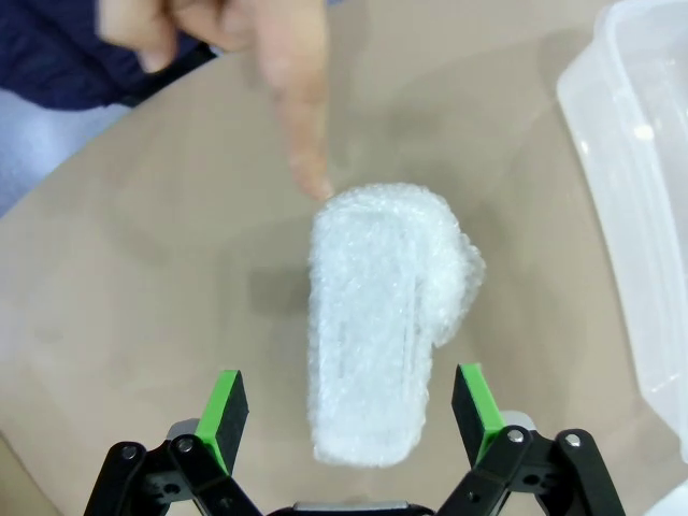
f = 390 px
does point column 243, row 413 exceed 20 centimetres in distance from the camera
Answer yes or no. no
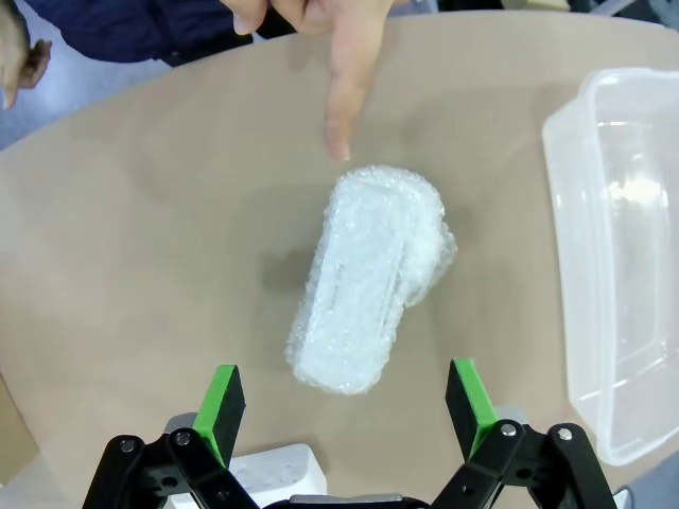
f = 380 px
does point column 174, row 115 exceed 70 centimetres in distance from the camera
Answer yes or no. no
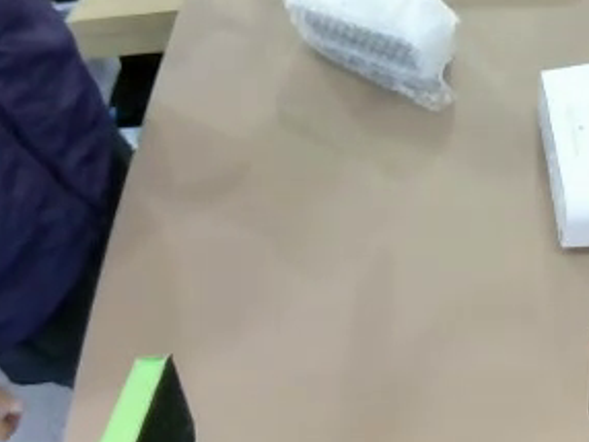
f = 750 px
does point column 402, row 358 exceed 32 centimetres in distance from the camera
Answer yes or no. yes
